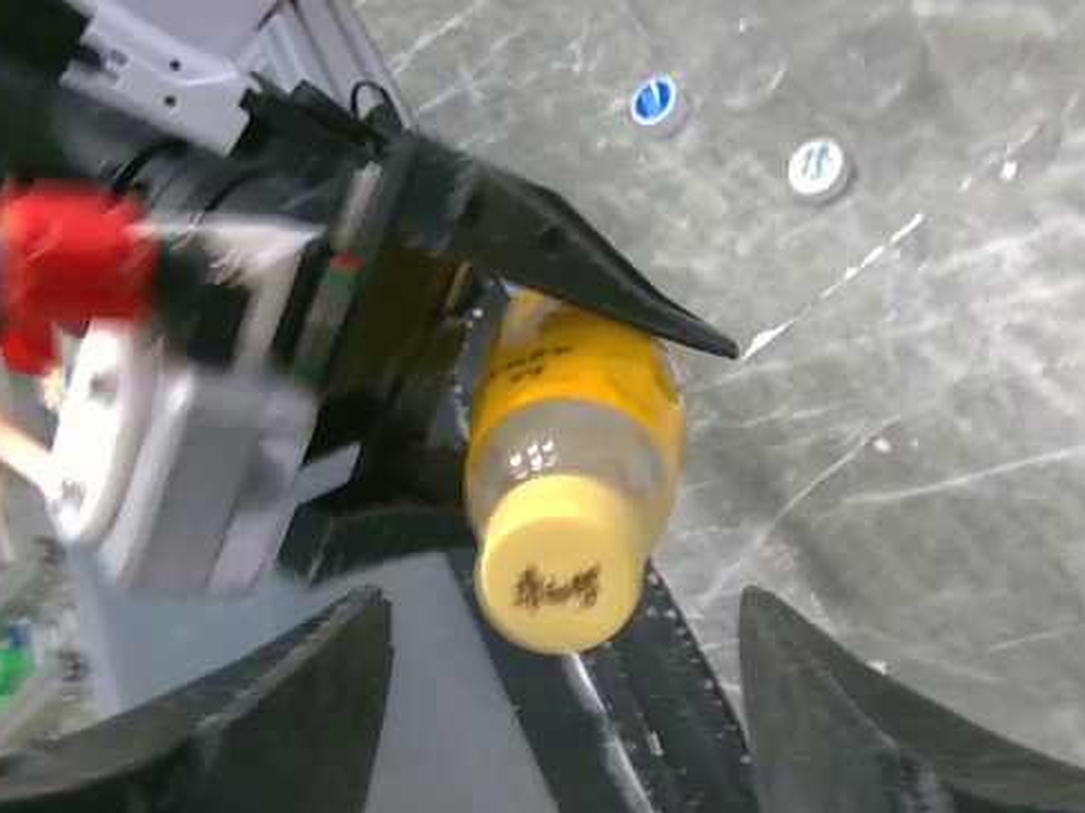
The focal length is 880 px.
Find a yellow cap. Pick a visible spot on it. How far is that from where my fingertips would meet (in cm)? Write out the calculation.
Where the fingertips would meet: pixel (564, 603), depth ≈ 14.9 cm
Yellow cap: pixel (562, 553), depth ≈ 15.5 cm
Ahead = object depth − fingertip depth = 15.5 − 14.9 = 0.6 cm
Right of the fingertips ≈ -0.1 cm
Down from the fingertips ≈ -0.8 cm
Distance = √(ahead² + right² + down²) = √(0.6² + (-0.1)² + (-0.8)²) = 1.0 cm
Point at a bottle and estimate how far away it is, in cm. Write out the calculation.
Pixel: (575, 415)
Opposite edges: (466, 461), (674, 495)
Apparent size = √((674 − 466)² + (495 − 461)²) = 211 px
Physical size ≈ 4.7 cm
Depth = focal length × physical size / apparent size = 880 × 4.7 / 211 = 19.6 cm
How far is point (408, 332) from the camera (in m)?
0.22
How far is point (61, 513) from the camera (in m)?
0.15
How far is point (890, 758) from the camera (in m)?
0.08
